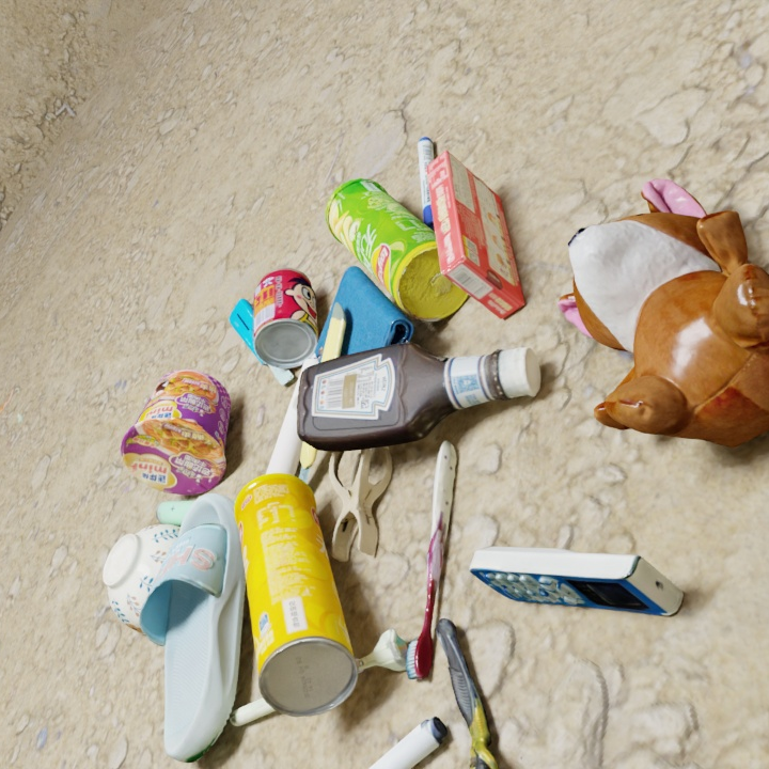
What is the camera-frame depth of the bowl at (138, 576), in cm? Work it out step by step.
Opposite edges: (161, 523), (123, 623)
Physical size parallel to the image plane ~ 10.7 cm
Apparent size = sqrt((161 - 123)**2 + (623 - 523)**2) = 107 px
Focal length ~ 980 px
Distance from the camera = focal length * physical size / apparent size = 980 * 10.7 / 107 = 98.0 cm
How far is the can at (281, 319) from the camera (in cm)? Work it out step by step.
Opposite edges: (284, 269), (287, 369)
Physical size parallel to the image plane ~ 10.5 cm
Apparent size = sqrt((287 - 284)**2 + (369 - 269)**2) = 100 px
Distance from the camera = focal length * physical size / apparent size = 980 * 10.5 / 100 = 102.9 cm
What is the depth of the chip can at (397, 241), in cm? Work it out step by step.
Opposite edges: (340, 185), (454, 314)
Physical size parallel to the image plane ~ 16.1 cm
Apparent size = sqrt((454 - 340)**2 + (314 - 185)**2) = 172 px
Distance from the camera = focal length * physical size / apparent size = 980 * 16.1 / 172 = 91.7 cm
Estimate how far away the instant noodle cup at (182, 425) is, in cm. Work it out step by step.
Opposite edges: (185, 369), (185, 495)
Physical size parallel to the image plane ~ 13.3 cm
Apparent size = 495 - 369 = 126 px
Distance from the camera = focal length * physical size / apparent size = 980 * 13.3 / 126 = 103.4 cm
